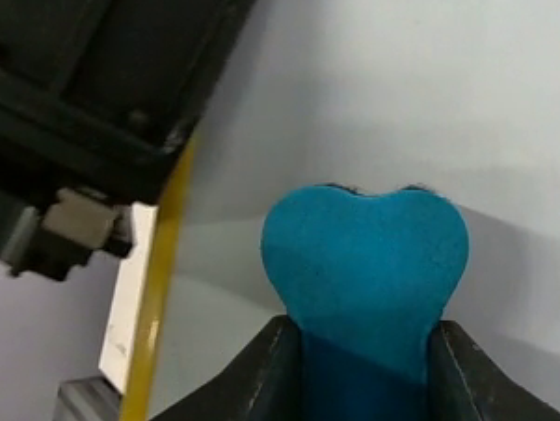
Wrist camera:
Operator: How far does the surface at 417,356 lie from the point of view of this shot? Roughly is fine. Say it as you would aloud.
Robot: thirteen centimetres
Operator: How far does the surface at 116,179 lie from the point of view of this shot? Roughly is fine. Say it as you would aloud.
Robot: thirteen centimetres
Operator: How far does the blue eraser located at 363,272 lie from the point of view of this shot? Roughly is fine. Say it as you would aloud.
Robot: thirteen centimetres
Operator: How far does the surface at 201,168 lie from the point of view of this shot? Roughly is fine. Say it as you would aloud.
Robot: seventeen centimetres
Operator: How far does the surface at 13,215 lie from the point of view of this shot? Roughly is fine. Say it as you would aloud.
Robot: twelve centimetres
